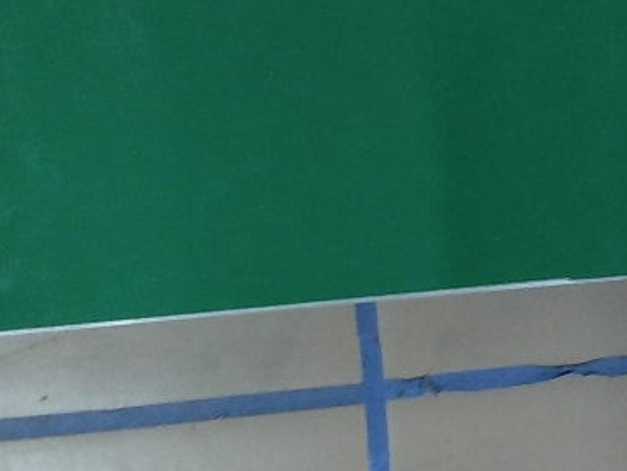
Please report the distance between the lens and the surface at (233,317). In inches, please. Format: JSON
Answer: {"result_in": 14}
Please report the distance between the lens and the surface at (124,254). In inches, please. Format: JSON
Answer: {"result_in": 11}
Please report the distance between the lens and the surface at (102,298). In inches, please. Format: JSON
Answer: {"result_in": 11}
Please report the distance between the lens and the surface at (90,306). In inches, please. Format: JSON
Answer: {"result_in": 11}
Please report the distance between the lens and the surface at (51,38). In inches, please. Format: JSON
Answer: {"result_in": 11}
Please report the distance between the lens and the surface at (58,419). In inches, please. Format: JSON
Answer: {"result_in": 14}
